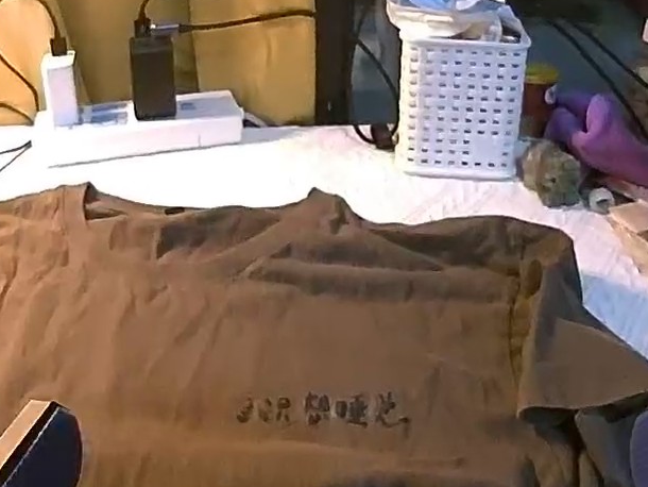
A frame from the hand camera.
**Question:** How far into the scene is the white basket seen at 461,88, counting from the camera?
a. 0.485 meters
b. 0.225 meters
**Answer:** a

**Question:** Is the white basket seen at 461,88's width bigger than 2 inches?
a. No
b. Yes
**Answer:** b

